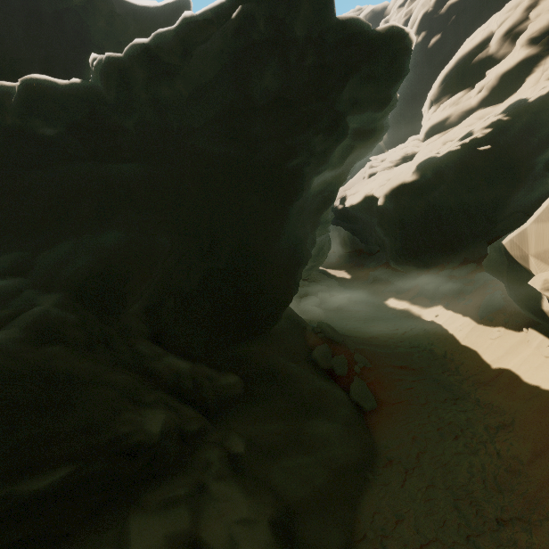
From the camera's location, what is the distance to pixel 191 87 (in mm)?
13233

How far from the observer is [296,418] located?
10.3 metres

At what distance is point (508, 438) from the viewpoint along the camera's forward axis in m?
9.58

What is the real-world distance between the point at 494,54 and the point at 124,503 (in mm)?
41124

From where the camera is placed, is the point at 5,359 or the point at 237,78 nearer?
the point at 5,359

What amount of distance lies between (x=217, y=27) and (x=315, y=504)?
18415mm

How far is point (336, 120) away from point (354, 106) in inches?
81.3

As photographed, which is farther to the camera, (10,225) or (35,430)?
(10,225)

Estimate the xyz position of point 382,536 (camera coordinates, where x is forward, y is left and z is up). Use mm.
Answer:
(7457, -2843, -6862)

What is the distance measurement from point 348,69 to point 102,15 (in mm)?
38978

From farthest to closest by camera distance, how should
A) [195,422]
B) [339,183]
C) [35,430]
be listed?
[339,183] → [195,422] → [35,430]

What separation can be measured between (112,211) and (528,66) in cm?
3297

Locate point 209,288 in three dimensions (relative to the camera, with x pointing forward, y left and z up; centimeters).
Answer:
(1166, 264, -57)

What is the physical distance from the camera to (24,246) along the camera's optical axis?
10.3 m

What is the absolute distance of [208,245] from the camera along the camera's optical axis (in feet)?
40.1

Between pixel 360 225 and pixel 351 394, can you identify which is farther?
pixel 360 225

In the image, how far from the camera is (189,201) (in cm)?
1238

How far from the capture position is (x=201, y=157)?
43.4 feet

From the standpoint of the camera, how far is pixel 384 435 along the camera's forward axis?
1035 cm

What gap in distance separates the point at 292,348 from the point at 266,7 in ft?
48.2

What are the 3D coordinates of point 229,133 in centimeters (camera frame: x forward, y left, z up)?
(1218, 191, 602)

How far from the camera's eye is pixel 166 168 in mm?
13550

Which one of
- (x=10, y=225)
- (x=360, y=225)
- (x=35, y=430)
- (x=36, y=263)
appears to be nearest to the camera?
(x=35, y=430)
